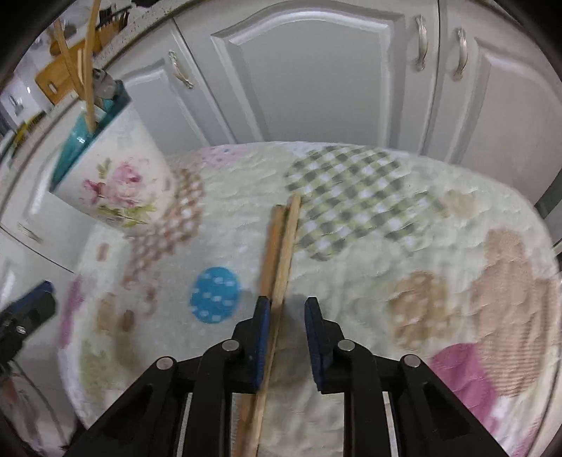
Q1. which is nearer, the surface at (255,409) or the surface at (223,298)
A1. The surface at (255,409)

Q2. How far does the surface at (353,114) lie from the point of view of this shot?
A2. Roughly 13.7 inches

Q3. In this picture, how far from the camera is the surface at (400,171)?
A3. Roughly 5.9 inches

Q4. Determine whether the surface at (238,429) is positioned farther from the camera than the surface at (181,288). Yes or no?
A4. No

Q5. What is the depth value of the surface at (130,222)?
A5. Roughly 6.9 inches

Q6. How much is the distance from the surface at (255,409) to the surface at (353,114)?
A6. Roughly 18.2 inches

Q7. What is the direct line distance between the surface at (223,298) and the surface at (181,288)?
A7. Roughly 1.6 inches

